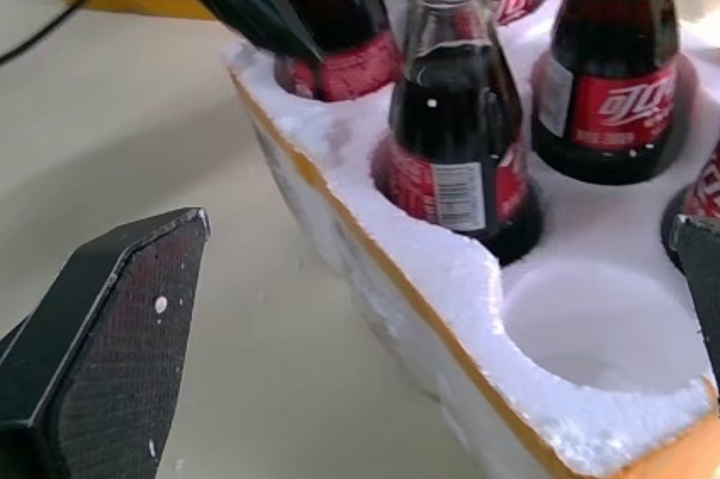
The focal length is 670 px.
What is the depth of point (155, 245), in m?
0.081
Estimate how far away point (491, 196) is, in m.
0.244
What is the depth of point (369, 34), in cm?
27.6
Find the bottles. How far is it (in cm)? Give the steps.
Pixel: (625, 26)
Edges: (559, 12), (676, 19)
Apparent size = √((676 − 559)² + (19 − 12)²) = 117 px
True size ≈ 3.9 cm
Depth = focal length × true size / apparent size = 670 × 3.9 / 117 = 22.3 cm
